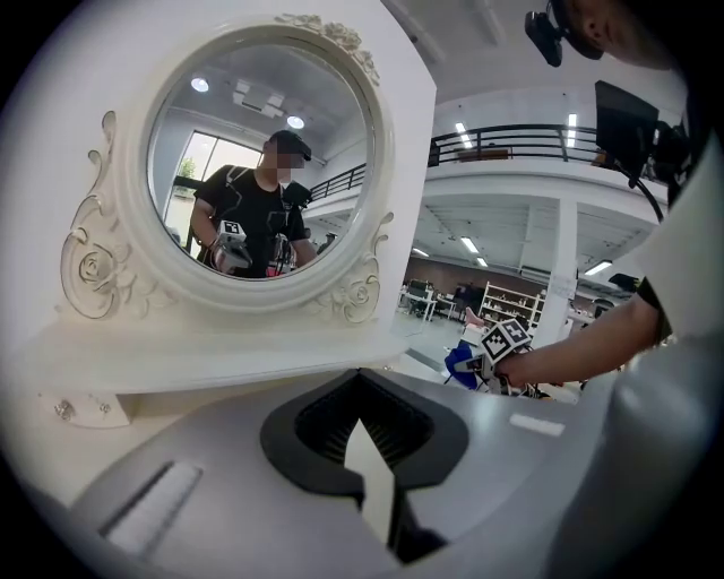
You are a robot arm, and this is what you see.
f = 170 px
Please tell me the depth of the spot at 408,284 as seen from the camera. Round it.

~215 in

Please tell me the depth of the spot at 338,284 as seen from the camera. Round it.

~15 in

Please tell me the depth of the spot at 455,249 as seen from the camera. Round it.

~176 in

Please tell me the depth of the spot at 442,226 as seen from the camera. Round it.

~146 in

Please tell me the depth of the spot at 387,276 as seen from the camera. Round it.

~20 in

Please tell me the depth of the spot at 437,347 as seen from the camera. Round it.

~120 in

